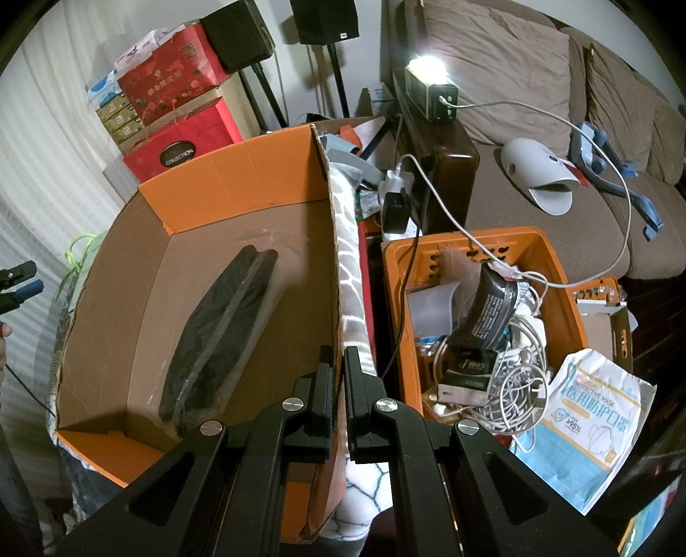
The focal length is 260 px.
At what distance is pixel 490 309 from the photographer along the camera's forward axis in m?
0.25

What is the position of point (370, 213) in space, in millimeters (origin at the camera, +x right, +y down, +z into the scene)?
(69, -148, 526)

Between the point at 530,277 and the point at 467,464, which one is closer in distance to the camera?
the point at 467,464

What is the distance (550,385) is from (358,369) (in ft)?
0.90

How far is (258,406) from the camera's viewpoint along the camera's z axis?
188 mm

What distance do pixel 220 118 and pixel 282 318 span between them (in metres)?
0.57

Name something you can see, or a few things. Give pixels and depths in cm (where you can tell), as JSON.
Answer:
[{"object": "orange crate", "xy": [556, 301], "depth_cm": 25.6}, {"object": "mask packet", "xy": [592, 424]}, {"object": "lit lamp", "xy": [429, 86], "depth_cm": 33.0}, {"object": "orange cardboard box", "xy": [240, 189], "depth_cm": 27.7}]

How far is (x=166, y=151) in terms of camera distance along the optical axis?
1.750 feet

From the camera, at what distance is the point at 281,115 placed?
0.77 meters

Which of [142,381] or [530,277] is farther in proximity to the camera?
[530,277]

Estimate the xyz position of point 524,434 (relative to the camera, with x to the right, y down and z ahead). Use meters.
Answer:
(0.201, 0.160, 0.196)

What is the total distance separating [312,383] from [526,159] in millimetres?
658

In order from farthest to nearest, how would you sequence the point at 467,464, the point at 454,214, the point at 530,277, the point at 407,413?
the point at 454,214
the point at 530,277
the point at 407,413
the point at 467,464

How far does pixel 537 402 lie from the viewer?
0.21 metres

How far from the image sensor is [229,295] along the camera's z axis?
24.6cm

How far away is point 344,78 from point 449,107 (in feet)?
2.31

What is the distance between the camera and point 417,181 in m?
0.43

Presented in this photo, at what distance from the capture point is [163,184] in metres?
0.25
